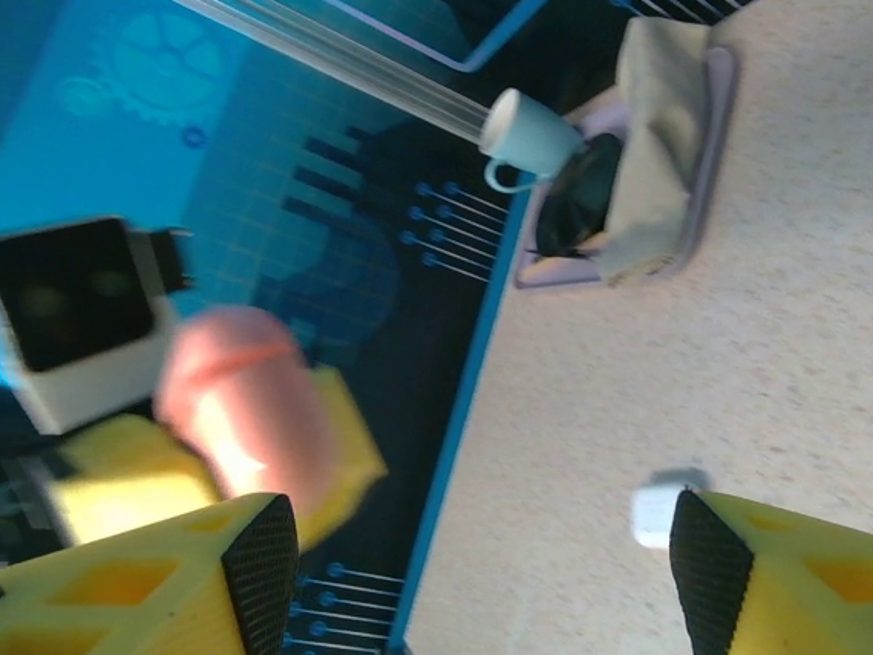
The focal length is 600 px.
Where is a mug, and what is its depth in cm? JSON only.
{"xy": [526, 136], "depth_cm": 69.3}
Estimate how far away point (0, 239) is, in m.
0.164
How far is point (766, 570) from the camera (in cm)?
6.5
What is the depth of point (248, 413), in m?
0.116
